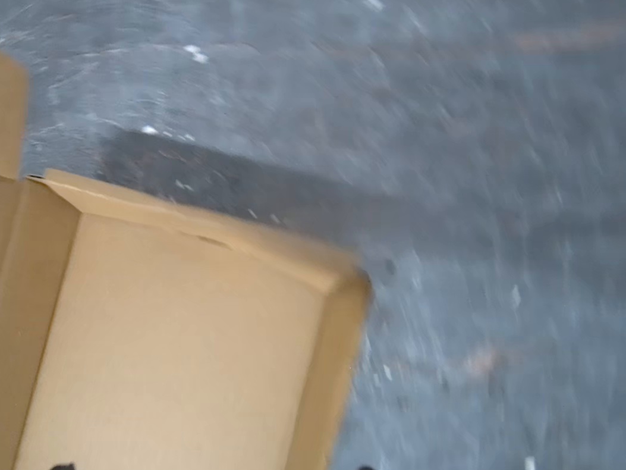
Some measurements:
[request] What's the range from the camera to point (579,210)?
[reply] It's about 10.3 in away.
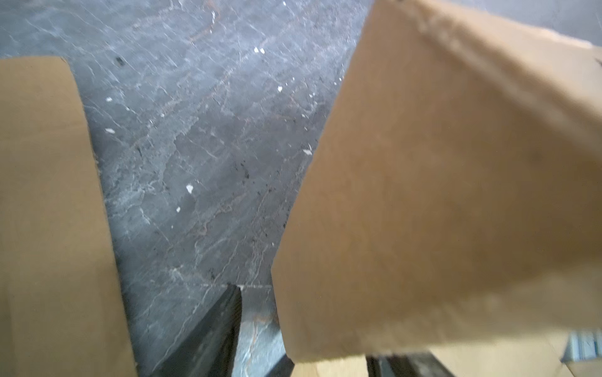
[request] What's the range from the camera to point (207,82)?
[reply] It's about 7.9 in away.
